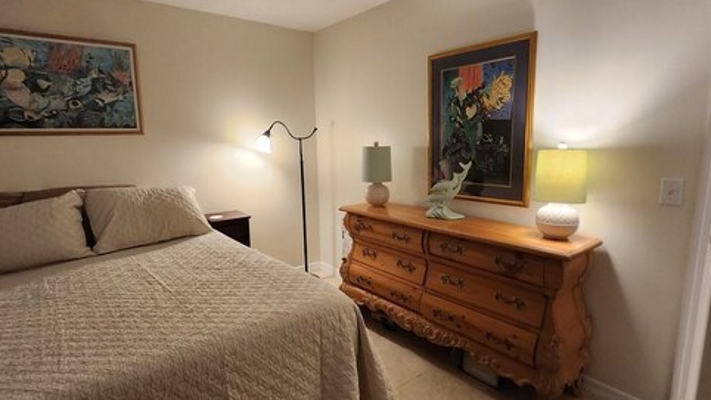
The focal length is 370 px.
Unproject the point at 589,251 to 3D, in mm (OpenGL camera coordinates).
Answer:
(1055, -235, -1685)

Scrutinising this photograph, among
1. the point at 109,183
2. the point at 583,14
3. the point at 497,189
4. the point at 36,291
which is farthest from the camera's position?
the point at 109,183

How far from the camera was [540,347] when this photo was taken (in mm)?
1591

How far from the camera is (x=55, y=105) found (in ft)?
7.53

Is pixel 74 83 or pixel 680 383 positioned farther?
pixel 74 83

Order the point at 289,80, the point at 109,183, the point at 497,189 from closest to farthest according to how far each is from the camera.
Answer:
1. the point at 497,189
2. the point at 109,183
3. the point at 289,80

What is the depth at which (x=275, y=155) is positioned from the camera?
10.6ft

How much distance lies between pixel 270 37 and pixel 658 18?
2.56 metres

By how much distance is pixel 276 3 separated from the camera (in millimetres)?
2631

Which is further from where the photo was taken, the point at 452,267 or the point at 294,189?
the point at 294,189

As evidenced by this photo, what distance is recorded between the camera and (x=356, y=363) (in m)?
1.36

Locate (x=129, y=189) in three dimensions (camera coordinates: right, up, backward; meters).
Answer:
(-1.36, 0.06, -2.20)

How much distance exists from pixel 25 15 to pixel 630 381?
3.77 meters

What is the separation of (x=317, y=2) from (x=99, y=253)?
2.10 m

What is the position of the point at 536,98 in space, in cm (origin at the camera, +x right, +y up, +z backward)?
(92, 52, -192)

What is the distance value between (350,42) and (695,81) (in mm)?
2165

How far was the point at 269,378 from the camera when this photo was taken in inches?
45.5

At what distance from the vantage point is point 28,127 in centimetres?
222

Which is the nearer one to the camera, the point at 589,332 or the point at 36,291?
the point at 36,291

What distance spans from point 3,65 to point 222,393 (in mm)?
2373

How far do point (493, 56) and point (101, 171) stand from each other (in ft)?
8.48

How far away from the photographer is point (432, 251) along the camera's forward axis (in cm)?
200

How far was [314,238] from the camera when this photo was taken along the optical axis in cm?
357
